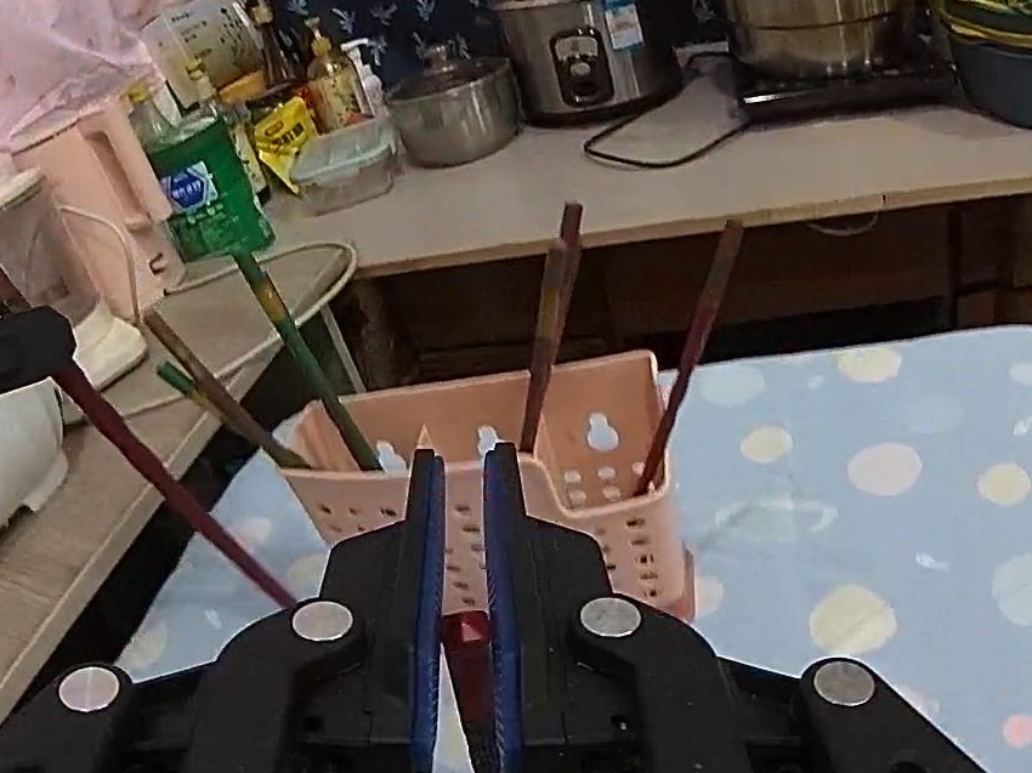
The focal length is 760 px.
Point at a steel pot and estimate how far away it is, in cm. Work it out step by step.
Pixel: (458, 109)
Opposite edges: (390, 115), (517, 94)
Size in pixels = sqrt((517 - 390)**2 + (115 - 94)**2) = 129 px
Real size ~ 17.9 cm
Distance from the camera = focal length * real size / size in pixels = 760 * 17.9 / 129 = 105.5 cm
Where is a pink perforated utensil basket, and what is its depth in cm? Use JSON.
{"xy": [599, 411], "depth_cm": 37.0}
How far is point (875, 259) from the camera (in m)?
0.767
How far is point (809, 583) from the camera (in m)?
0.356
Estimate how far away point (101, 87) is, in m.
0.998
